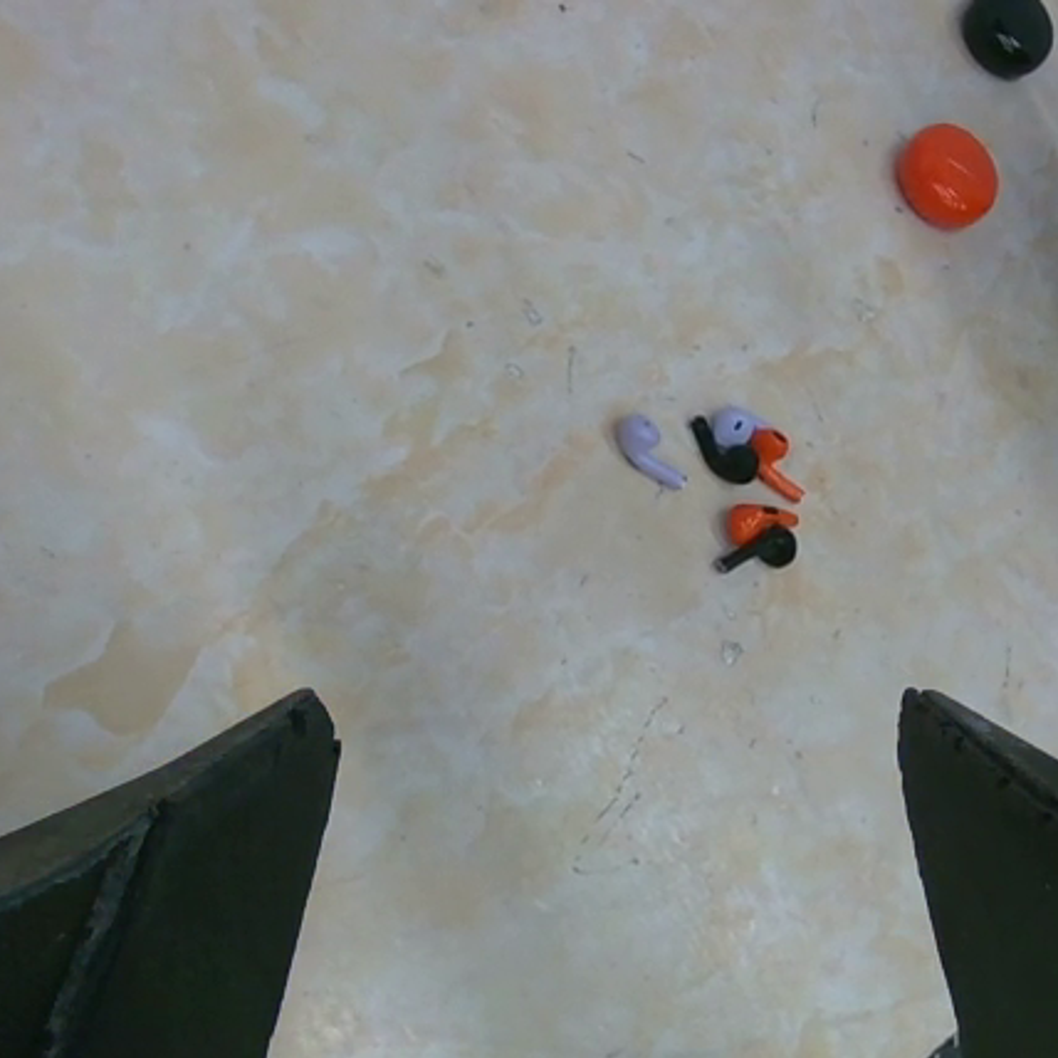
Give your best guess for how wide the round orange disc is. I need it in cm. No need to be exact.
5
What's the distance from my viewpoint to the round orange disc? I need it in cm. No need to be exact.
43
